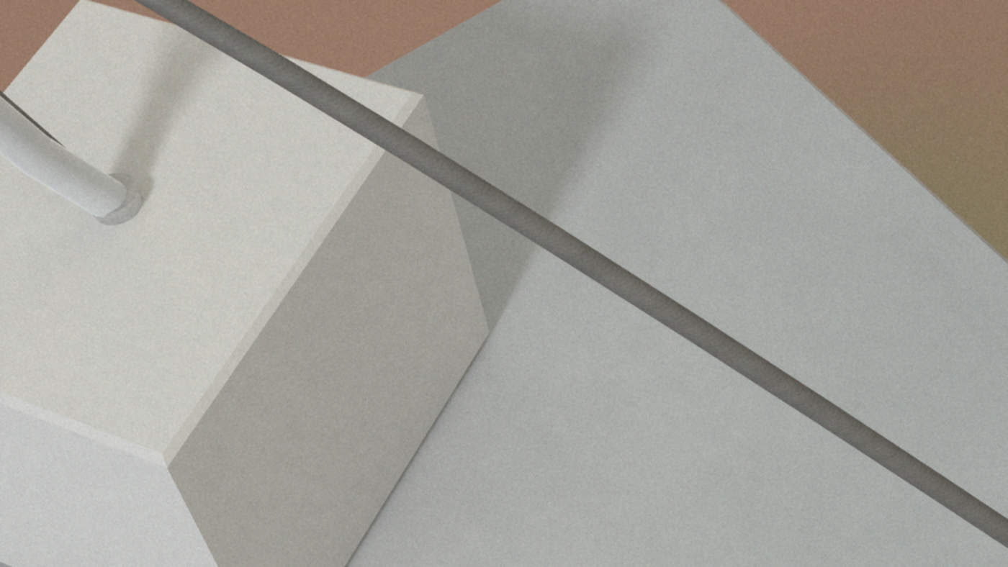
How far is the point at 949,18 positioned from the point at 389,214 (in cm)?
121.6

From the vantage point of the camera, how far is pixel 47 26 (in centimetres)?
186.4

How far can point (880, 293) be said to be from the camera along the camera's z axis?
2.063 feet

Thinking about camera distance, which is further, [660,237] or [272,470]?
[660,237]

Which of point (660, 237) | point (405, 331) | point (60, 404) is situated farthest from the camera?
point (660, 237)

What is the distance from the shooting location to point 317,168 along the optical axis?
546 millimetres

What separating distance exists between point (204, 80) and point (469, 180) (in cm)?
21.5

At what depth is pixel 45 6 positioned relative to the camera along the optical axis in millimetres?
1880

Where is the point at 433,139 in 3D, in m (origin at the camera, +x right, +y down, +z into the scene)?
(-0.019, -0.039, 0.571)

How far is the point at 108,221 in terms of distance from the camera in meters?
0.545

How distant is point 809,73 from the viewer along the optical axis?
1.685 metres

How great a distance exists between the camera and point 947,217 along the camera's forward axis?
0.642 meters

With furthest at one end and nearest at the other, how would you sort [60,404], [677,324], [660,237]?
[660,237] > [60,404] > [677,324]

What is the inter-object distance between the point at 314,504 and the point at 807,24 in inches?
47.87

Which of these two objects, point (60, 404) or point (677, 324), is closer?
point (677, 324)

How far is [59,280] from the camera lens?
53.7cm

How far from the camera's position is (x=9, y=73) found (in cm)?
183.4

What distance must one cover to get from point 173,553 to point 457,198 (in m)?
0.181

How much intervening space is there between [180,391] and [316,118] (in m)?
0.089

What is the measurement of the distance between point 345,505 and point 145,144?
0.113 meters

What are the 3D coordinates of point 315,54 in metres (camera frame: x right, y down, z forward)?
(-0.159, -0.193, 1.788)

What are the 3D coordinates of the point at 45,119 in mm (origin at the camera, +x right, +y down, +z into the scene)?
(-124, -44, 574)

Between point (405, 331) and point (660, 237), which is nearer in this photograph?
point (405, 331)
